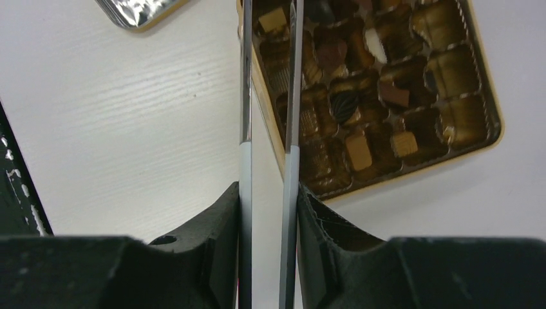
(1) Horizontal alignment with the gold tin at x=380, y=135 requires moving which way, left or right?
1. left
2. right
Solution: 2.
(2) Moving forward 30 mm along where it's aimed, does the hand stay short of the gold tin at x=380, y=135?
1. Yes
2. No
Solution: 1.
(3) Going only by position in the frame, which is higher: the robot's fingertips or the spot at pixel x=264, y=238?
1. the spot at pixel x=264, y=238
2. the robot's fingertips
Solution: 2.
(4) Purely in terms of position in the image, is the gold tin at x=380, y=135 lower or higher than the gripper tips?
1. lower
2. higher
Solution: 2.
